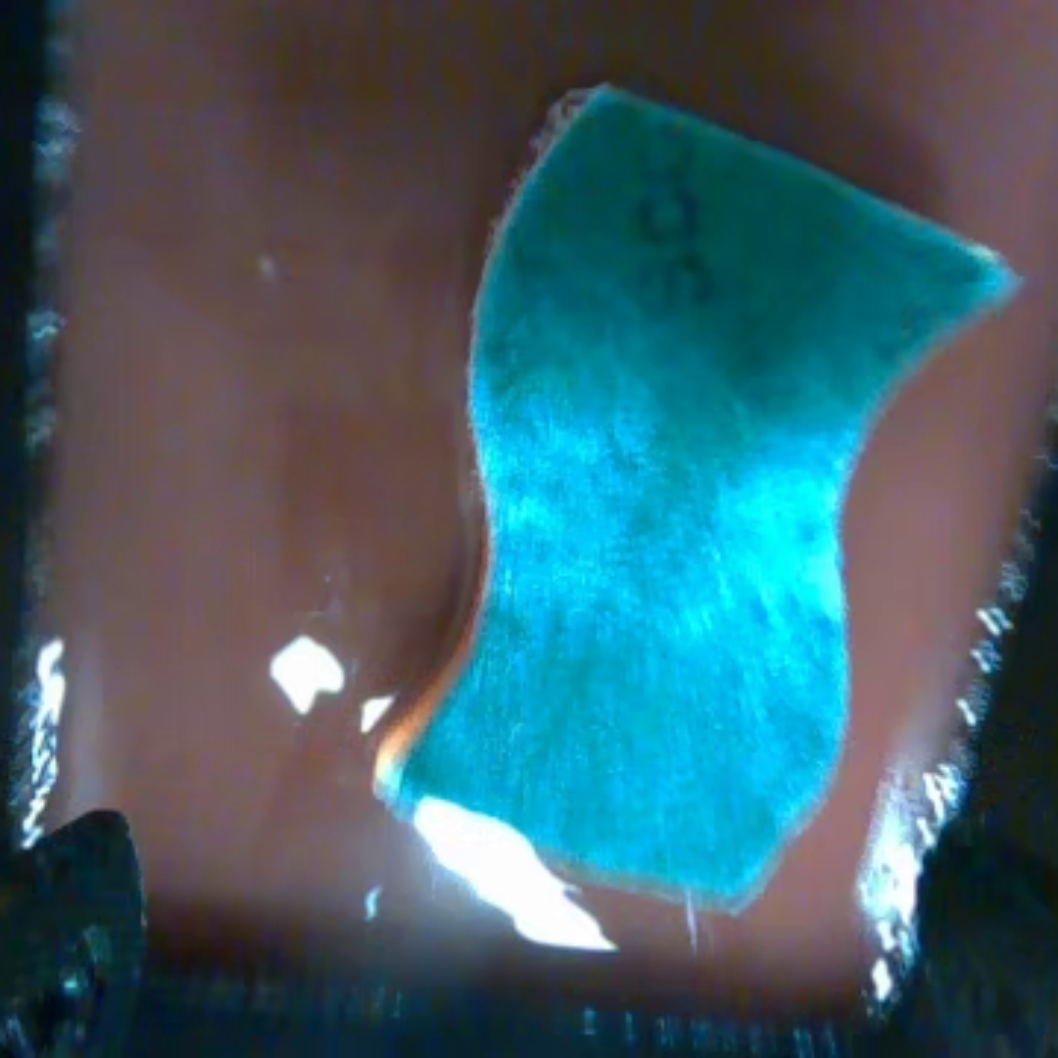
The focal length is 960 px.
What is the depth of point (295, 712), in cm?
17.6
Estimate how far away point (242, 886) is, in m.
0.185
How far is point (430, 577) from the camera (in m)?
0.171
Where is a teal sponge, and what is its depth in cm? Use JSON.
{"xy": [674, 504], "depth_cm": 14.8}
